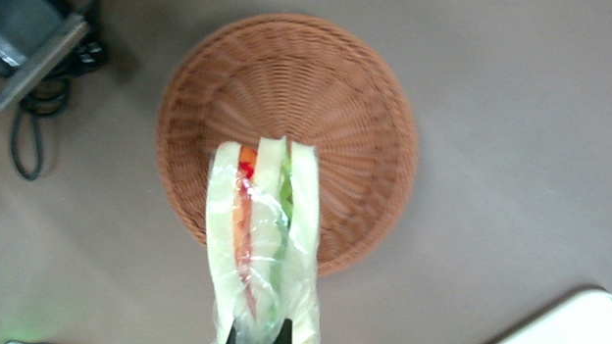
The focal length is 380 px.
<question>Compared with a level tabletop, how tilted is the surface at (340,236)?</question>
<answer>51°</answer>
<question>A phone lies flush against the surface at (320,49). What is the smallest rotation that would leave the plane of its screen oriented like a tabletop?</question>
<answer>56°</answer>
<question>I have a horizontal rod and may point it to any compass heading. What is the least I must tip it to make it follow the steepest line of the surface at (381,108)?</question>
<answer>58°</answer>
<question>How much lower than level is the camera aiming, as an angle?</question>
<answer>76°</answer>
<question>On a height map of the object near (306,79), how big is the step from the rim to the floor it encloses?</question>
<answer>42 mm</answer>
